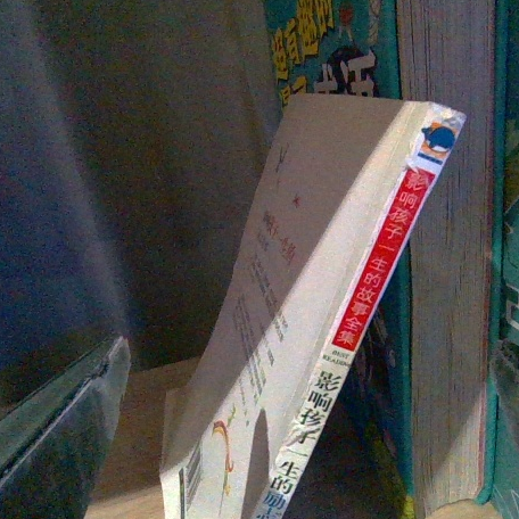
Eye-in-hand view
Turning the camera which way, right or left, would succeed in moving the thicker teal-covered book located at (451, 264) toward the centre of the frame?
right
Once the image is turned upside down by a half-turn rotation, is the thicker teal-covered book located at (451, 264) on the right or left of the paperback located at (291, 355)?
left
